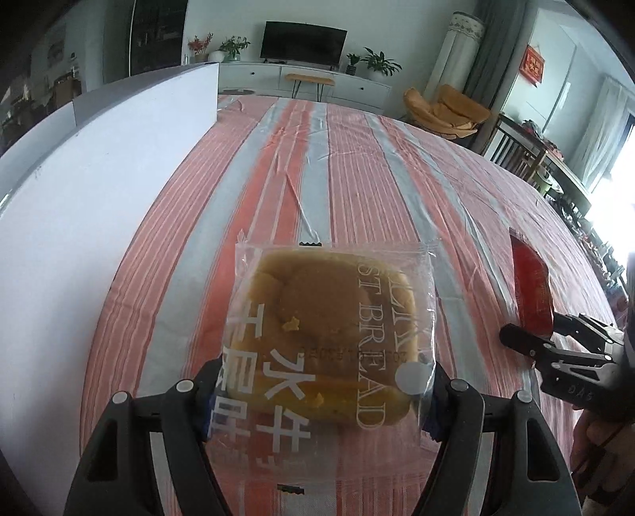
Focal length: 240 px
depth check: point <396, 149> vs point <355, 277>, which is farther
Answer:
point <396, 149>
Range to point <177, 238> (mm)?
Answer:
155 mm
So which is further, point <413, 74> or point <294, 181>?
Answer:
point <413, 74>
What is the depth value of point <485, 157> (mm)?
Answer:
1821 mm
